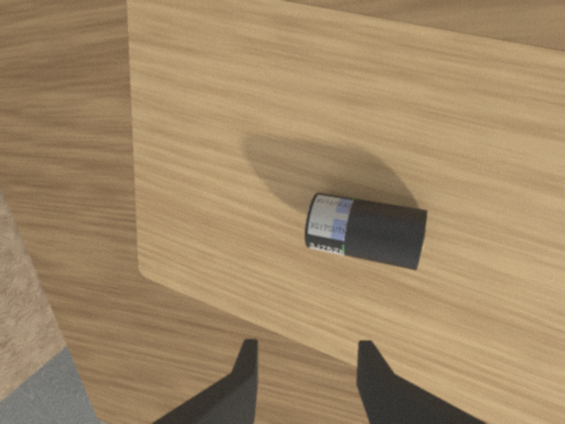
1. From where the camera is, is the battery seen at column 366, row 230 the more distant one compared to pixel column 522, row 382? Format: JSON
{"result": false}
2. From where the camera is, is pixel column 462, row 235 the more distant one compared to pixel column 64, row 238? Format: JSON
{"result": false}
3. From where the camera is, is pixel column 450, row 64 the more distant one compared to pixel column 433, row 310? Format: JSON
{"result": false}
4. From where the camera is, is pixel column 183, row 10 the more distant one compared to pixel column 41, row 327? Format: JSON
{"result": false}
5. How far apart are the battery seen at column 366, row 230 and pixel column 41, row 327 in real space, point to point, in cm? Format: JSON
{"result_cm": 59.3}
6. Determine the distance from pixel column 183, row 10 to pixel column 450, row 64. Answer in cm. Format: JSON
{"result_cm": 14.7}
